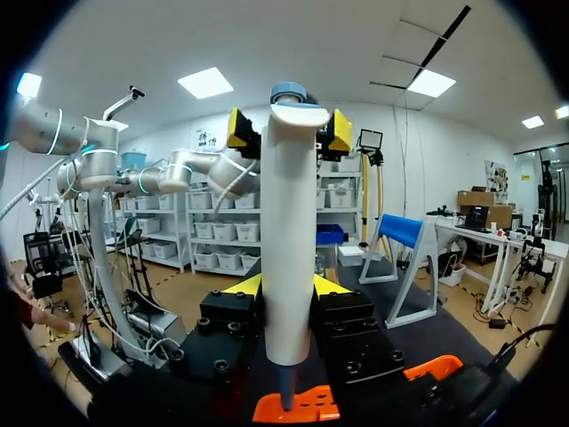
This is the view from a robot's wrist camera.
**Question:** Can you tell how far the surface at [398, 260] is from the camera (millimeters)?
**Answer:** The surface at [398, 260] sits about 2512 millimeters away.

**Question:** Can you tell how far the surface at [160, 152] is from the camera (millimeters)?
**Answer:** The surface at [160, 152] sits about 2991 millimeters away.

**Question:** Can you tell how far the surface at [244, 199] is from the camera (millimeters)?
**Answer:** The surface at [244, 199] sits about 2318 millimeters away.

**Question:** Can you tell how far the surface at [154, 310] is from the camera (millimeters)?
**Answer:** The surface at [154, 310] sits about 905 millimeters away.

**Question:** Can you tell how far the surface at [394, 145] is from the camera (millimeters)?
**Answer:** The surface at [394, 145] sits about 2499 millimeters away.

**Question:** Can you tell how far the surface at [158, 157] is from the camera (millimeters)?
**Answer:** The surface at [158, 157] sits about 2996 millimeters away.

